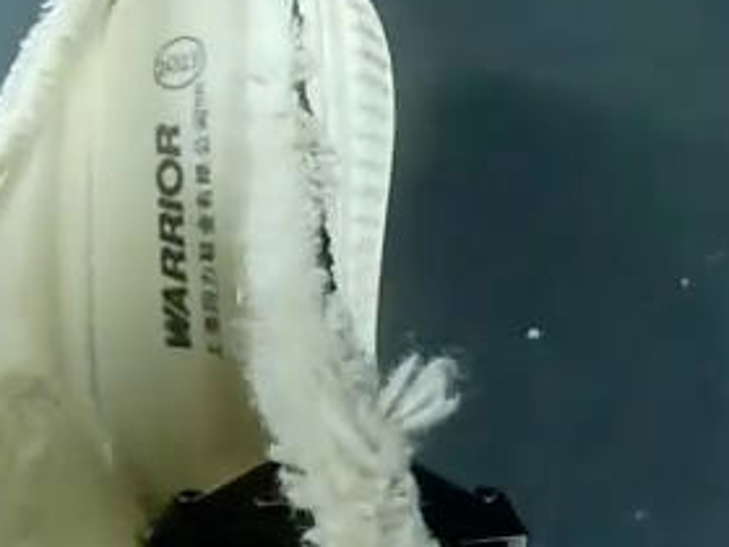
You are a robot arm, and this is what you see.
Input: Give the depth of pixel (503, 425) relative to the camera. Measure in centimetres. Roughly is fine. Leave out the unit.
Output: 18
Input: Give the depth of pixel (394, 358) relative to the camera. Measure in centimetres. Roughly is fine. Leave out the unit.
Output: 19
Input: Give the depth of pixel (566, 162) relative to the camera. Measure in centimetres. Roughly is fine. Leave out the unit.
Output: 16
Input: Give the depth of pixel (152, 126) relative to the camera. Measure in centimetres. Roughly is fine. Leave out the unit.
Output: 11
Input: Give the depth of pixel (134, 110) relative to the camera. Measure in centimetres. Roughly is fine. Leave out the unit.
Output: 11
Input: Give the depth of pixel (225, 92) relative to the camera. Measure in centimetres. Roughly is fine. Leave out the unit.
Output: 11
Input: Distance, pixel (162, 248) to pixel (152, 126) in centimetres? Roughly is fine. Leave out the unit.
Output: 3
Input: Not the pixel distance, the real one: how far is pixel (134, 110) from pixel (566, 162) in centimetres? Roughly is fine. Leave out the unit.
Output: 13
